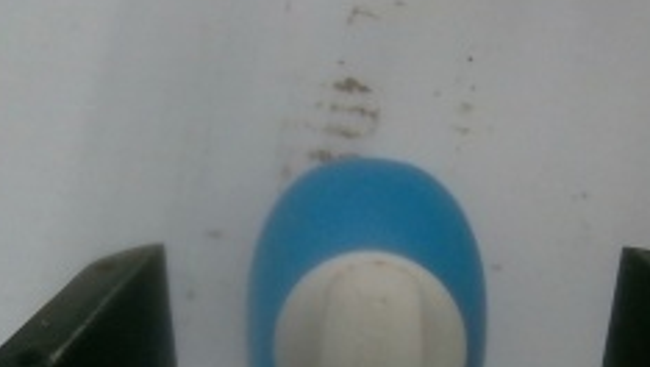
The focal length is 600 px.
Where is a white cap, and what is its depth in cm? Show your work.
Pixel: (370, 332)
Edge pixels: (276, 346), (465, 346)
Span in the image = 465 - 276 = 189 px
Real span: about 3.2 cm
Depth = focal length * real span / span in the image = 600 * 3.2 / 189 = 10.2 cm
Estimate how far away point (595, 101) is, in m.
0.28
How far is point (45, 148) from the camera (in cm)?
28.7
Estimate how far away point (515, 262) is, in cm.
28.4
